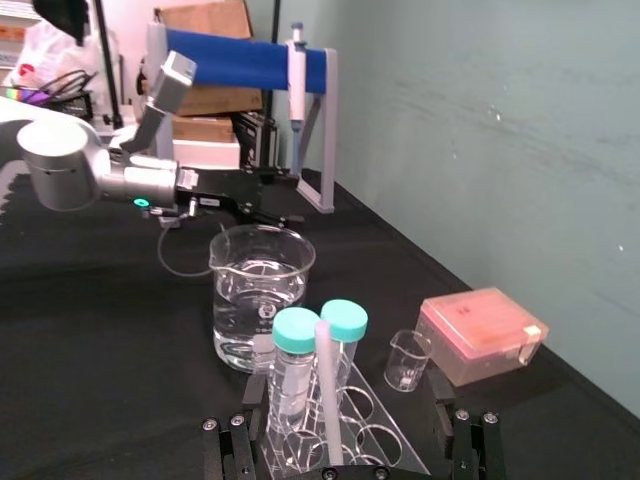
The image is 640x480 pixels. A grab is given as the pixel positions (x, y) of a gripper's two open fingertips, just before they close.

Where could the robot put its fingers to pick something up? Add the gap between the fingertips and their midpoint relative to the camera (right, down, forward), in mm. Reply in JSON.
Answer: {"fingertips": [[376, 354], [434, 377]], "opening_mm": 61, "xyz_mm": [82, 121, 397]}

